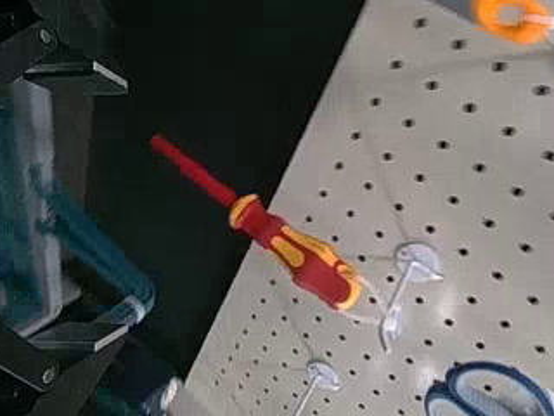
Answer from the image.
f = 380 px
pixel (341,189) distance to camera: 12.1 in
measured depth of pixel (542,286): 9.8 in
pixel (104,99) camera range: 18.0 in
camera-to-pixel (215,18) distance: 13.5 in
depth to pixel (177,361): 22.2 in
pixel (414,227) range from camera: 11.2 in
